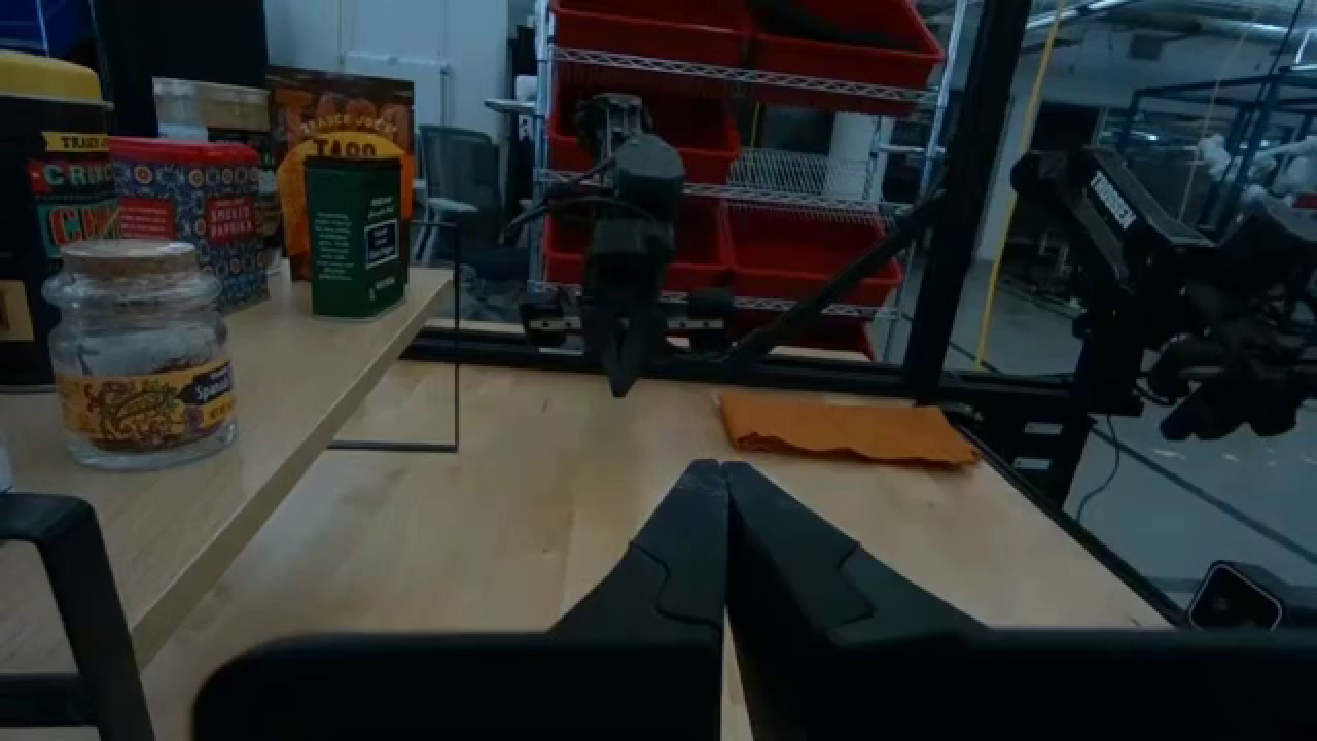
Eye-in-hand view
From where this photo was taken, how far away is the green-lidded spice jar at column 354, row 192? Roughly is fine.
Roughly 33 cm
Width across the green-lidded spice jar at column 354, row 192, please. Roughly is fine.
Roughly 5 cm
Report the longest visible dimension of the green-lidded spice jar at column 354, row 192. Roughly is fine.
Roughly 8 cm
How long is the small cork-topped spice jar at column 145, row 373 at its longest point? Roughly is fine.
Roughly 7 cm
Roughly how far is the small cork-topped spice jar at column 145, row 373 from the orange cloth at column 774, row 422 in the actual scene? Roughly is fine.
Roughly 54 cm
In terms of depth, which comes first from the camera: the small cork-topped spice jar at column 145, row 373 or the orange cloth at column 774, row 422?
The small cork-topped spice jar
